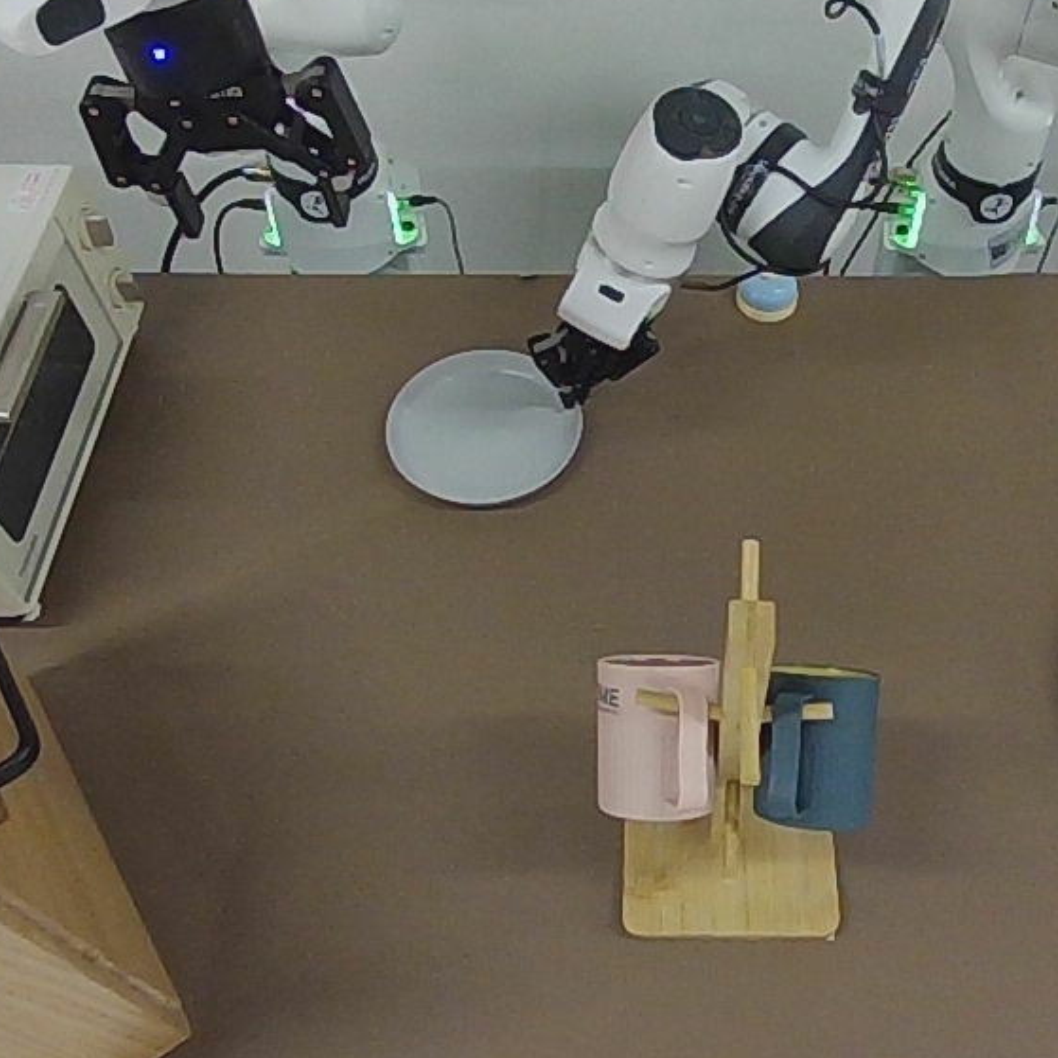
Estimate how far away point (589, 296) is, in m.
0.94
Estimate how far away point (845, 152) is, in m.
0.92
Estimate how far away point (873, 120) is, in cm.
90.3
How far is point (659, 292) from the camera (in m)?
0.95
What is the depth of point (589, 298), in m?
0.94
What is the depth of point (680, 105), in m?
0.86
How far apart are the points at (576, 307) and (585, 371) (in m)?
0.15
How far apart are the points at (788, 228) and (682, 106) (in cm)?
13.2
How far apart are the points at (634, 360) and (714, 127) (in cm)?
28.9
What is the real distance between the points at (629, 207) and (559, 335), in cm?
18.3
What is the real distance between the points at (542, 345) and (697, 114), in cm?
27.1
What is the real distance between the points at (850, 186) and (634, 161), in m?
0.18
